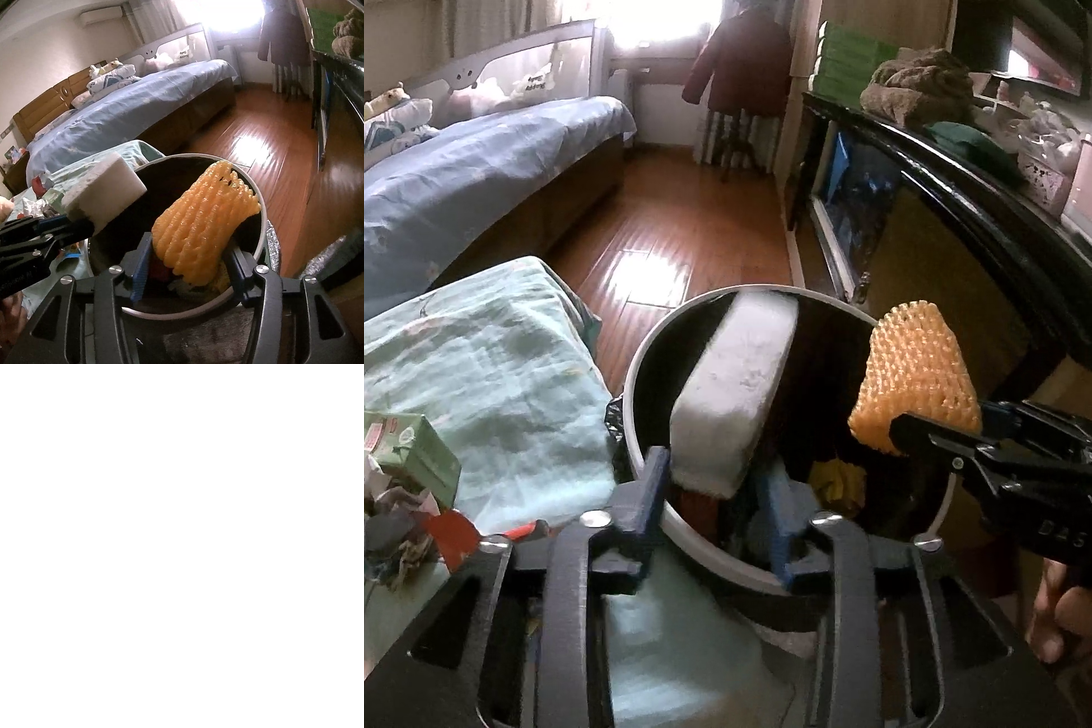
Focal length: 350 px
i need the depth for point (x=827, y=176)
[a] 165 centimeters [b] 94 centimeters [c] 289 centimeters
[b] 94 centimeters

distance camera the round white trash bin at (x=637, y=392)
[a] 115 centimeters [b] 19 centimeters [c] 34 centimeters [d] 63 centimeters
[b] 19 centimeters

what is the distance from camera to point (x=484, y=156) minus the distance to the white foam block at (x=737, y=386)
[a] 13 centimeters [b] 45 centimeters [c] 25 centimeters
[b] 45 centimeters

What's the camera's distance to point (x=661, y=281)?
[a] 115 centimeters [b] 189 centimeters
[a] 115 centimeters

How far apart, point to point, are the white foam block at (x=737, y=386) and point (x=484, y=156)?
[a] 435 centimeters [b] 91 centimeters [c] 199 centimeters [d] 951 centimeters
[b] 91 centimeters

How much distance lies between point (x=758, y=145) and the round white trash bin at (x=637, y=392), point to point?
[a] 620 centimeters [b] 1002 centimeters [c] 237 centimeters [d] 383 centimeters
[c] 237 centimeters

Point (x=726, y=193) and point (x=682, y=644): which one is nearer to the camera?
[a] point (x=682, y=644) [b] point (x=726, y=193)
[a] point (x=682, y=644)

